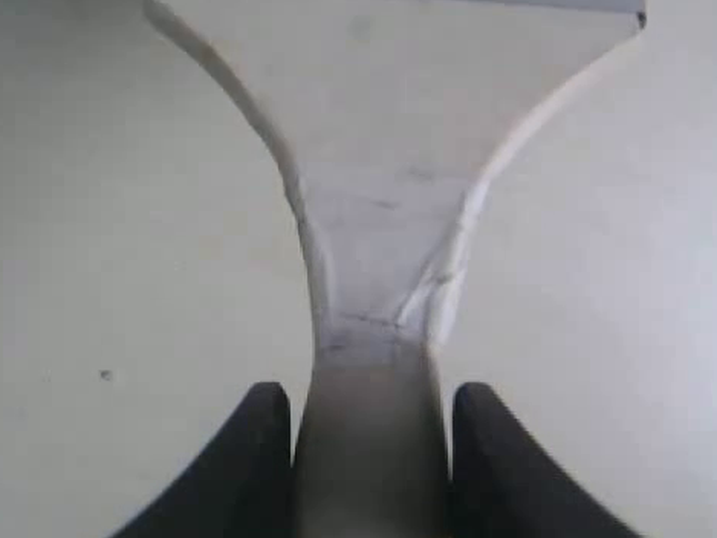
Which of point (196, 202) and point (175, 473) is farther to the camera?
point (175, 473)

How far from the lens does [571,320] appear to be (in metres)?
0.220

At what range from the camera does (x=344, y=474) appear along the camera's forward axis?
0.099 meters

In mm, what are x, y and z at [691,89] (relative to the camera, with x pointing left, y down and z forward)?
(-89, -48, 199)

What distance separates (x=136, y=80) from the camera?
6.96 inches

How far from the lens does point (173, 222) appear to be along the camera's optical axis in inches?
7.50

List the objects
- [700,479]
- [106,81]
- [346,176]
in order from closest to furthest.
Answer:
[346,176] → [106,81] → [700,479]

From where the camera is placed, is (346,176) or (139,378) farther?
(139,378)

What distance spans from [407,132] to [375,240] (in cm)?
1.5

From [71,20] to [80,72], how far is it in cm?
1.2

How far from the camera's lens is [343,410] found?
101 millimetres

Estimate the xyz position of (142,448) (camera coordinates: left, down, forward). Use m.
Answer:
(0.059, 0.049, 0.213)

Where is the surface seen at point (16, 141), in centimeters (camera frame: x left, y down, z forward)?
(8.0, -3.0, 17.8)

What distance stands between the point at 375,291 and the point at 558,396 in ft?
0.471

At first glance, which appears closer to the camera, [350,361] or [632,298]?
[350,361]

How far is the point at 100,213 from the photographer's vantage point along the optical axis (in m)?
0.187

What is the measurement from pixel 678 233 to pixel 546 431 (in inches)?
2.80

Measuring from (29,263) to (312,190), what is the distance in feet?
0.381

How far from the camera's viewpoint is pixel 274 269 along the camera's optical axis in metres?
0.199

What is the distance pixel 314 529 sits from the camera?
0.322 feet

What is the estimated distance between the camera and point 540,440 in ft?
0.767

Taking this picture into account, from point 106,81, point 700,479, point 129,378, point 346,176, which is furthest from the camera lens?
point 700,479

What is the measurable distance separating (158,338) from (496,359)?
95 millimetres
